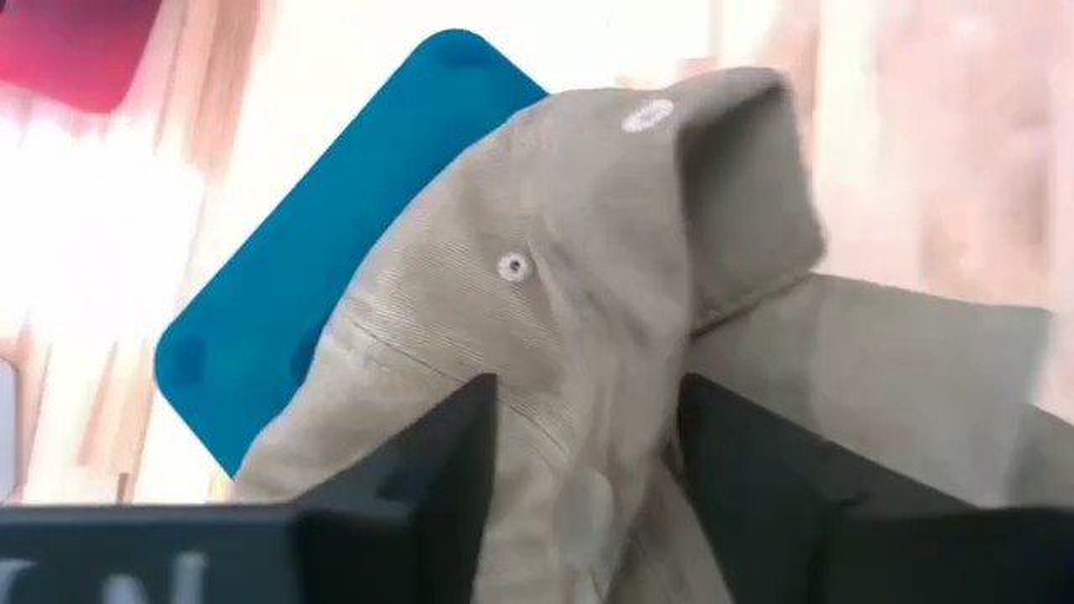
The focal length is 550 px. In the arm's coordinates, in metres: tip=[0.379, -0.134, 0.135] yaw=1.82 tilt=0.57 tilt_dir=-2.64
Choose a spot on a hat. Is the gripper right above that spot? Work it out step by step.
Hat: pixel (586, 287)
Going straight down, the gripper lands at: (595, 403)
Gap right in the picture ≈ -0.002 m
Gap up in the picture ≈ 0.025 m
Picture right, in the arm's axes = (cos(yaw), sin(yaw)) = (cos(1.82), sin(1.82)) = (-0.247, 0.969)
Picture up, in the arm's axes = (-sin(yaw), cos(yaw)) = (-0.969, -0.247)
Move = gap right × picture right + gap up × picture up = -0.002 × (-0.247, 0.969) + 0.025 × (-0.969, -0.247) = (-0.024, -0.008) m
New position = tip + move = (0.379, -0.134) + (-0.024, -0.008) = (0.355, -0.142) m
Distance to move = √((-0.024)² + (-0.008)²) = 0.025 m
Lined up (within 0.02 m)? 0.025 ≥ 0.02, so no
